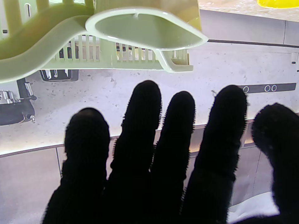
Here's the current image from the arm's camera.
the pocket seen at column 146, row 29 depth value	20.1 centimetres.
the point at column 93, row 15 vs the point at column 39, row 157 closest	The point at column 93, row 15.
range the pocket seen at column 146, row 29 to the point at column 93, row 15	9.3 centimetres.
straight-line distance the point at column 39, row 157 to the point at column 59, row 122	12.6 centimetres.
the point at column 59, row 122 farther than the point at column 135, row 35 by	32.7 centimetres.
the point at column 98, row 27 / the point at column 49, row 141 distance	48.7 centimetres.
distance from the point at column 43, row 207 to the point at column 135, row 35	65.5 centimetres.
